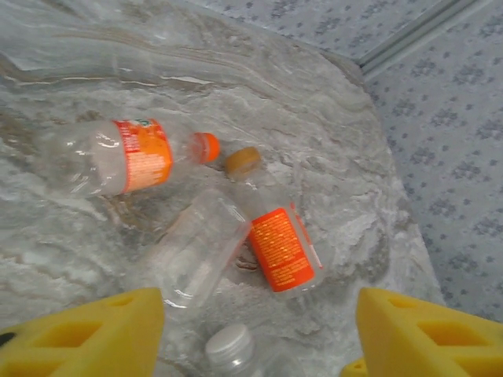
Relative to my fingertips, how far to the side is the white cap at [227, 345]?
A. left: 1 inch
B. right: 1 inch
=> A. left: 1 inch
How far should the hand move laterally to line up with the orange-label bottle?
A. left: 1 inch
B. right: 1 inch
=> B. right: 1 inch
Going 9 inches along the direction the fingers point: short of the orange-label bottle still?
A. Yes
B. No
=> B. No
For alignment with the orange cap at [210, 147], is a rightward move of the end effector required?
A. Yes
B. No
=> B. No
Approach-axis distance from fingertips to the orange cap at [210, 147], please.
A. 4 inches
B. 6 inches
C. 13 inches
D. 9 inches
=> D. 9 inches
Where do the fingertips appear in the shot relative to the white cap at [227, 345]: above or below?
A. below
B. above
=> B. above
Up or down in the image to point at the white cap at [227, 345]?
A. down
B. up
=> A. down
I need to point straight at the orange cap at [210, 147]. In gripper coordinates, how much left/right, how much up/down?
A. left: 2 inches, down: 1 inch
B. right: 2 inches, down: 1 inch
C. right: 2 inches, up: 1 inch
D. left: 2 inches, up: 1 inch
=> A. left: 2 inches, down: 1 inch
